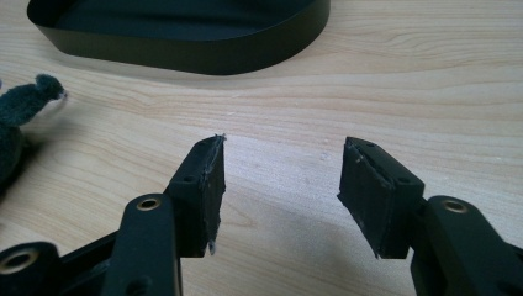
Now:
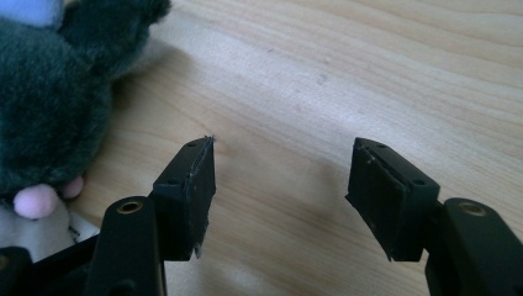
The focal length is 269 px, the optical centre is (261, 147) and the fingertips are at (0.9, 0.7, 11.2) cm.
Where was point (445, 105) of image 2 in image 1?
[440, 160]
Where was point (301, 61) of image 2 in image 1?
[305, 145]
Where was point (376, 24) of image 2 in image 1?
[361, 109]
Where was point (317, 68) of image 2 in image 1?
[319, 148]
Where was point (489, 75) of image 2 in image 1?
[473, 130]
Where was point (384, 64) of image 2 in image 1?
[374, 137]
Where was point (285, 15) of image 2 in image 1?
[287, 116]
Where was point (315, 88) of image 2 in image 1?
[318, 163]
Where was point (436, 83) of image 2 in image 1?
[425, 143]
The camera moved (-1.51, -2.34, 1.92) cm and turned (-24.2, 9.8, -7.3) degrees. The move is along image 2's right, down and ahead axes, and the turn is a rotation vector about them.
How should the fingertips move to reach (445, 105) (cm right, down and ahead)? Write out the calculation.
In image 1: (440, 160)
Lens distortion: small
Corrected for the turn = (440, 160) rotated by (24.2, -9.8, 7.3) degrees = (391, 66)
Disparity in x = 391 − 445 = -54 px
Pixels from centre = 391 − 261 = 130 px
Depth = (focal length × move right − pixels from centre × move ahead) / disparity = (269 × (-1.51) − 130 × 1.92) / (-54) = (-406.19 − 249.6) / (-54) = -655.79 / (-54) = 12.1 cm
Right of the camera = (x − centre x) × depth / focal length = (445 − 261) × 12.1 / 269 = 8.3 cm
Down from the camera = (y − centre y) × depth / focal length = (105 − 147) × 12.1 / 269 = -1.9 cm
Offset = (right, down, depth) − fingertips = (8.3, -1.9, 12.1) − (0.9, 0.7, 11.2) = (7.4, -2.6, 0.9) cm
Between the fingers? no
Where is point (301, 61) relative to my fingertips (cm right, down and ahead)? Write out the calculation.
In image 1: (305, 145)
Lens distortion: small
Corrected for the turn = (305, 145) rotated by (24.2, -9.8, 7.3) degrees = (268, 28)
Disparity in x = 268 − 301 = -33 px
Pixels from centre = 268 − 261 = 7 px
Depth = (focal length × move right − pixels from centre × move ahead) / disparity = (269 × (-1.51) − 7 × 1.92) / (-33) = (-406.19 − 13.44) / (-33) = -419.63 / (-33) = 12.7 cm
Right of the camera = (x − centre x) × depth / focal length = (301 − 261) × 12.7 / 269 = 1.9 cm
Down from the camera = (y − centre y) × depth / focal length = (61 − 147) × 12.7 / 269 = -4.1 cm
Offset = (right, down, depth) − fingertips = (1.9, -4.1, 12.7) − (0.9, 0.7, 11.2) = (1.0, -4.8, 1.5) cm
Between the fingers? no
